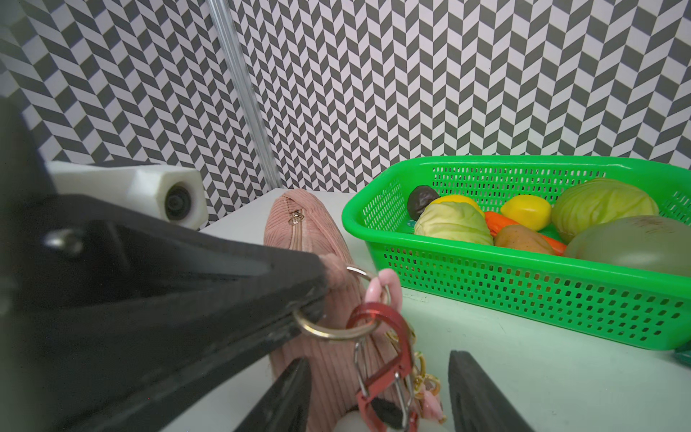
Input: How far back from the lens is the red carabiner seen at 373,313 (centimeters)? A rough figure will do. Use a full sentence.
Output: Along the camera's viewing axis, the red carabiner seen at 373,313 is 8cm out.
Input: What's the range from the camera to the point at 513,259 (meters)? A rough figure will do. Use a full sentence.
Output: The z-distance from the camera to the point at 513,259 is 0.20m.
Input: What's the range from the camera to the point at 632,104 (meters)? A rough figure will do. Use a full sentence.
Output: The point at 632,104 sits 0.36m from the camera.
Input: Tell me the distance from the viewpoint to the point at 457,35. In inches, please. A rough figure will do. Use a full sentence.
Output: The distance between the lens and the point at 457,35 is 16in.
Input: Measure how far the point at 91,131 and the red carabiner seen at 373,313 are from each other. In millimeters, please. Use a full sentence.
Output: As the crow flies, the point at 91,131 to the red carabiner seen at 373,313 is 586mm.
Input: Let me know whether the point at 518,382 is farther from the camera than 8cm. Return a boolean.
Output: true
